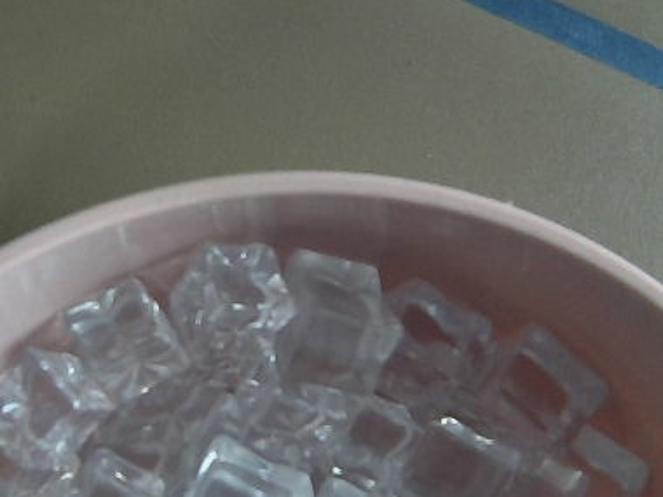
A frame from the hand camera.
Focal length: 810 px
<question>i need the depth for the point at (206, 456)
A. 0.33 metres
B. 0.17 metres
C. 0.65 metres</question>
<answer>B. 0.17 metres</answer>
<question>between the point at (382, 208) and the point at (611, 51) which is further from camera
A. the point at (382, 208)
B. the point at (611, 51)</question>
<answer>B. the point at (611, 51)</answer>
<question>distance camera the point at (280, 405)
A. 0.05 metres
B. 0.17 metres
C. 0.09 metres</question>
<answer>B. 0.17 metres</answer>
